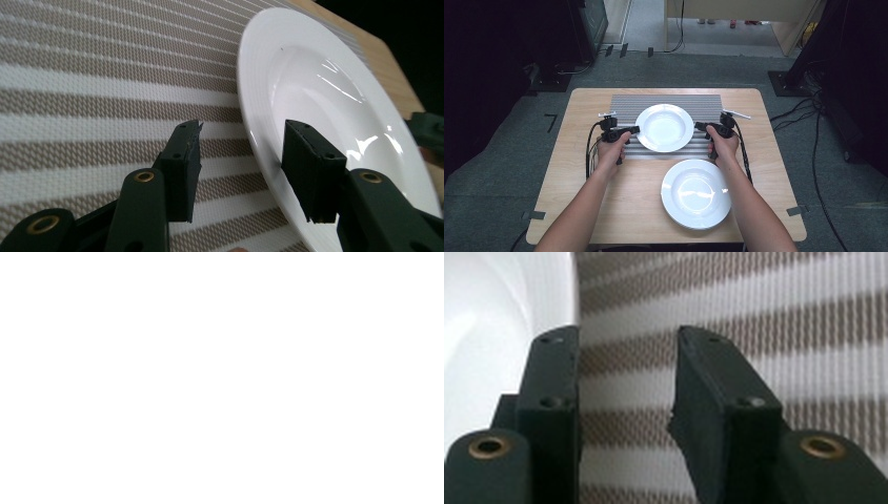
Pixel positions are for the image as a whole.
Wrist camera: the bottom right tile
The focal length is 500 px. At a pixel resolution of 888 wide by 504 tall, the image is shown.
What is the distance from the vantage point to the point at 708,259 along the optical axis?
145mm

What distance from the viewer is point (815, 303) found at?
0.122m

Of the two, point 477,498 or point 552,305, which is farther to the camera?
point 552,305

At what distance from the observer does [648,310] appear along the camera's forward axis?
0.155m

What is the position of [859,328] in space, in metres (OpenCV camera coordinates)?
(0.041, -0.011, 0.114)

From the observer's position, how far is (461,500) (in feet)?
0.192

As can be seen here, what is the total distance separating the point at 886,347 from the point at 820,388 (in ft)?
0.051

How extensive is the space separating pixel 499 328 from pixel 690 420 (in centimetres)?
13.0

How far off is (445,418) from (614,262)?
0.110 meters

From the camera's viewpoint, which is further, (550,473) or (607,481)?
(607,481)

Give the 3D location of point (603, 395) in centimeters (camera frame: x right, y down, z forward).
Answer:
(-2.1, 0.5, 15.9)

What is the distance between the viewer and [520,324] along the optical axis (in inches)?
7.53

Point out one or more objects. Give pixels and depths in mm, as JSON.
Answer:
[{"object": "plate", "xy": [447, 328], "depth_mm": 221}]

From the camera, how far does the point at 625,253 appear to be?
0.168 meters

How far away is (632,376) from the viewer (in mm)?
153

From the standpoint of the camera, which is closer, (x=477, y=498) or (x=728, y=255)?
(x=477, y=498)

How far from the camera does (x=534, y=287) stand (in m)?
0.152

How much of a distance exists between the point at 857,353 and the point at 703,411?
45mm
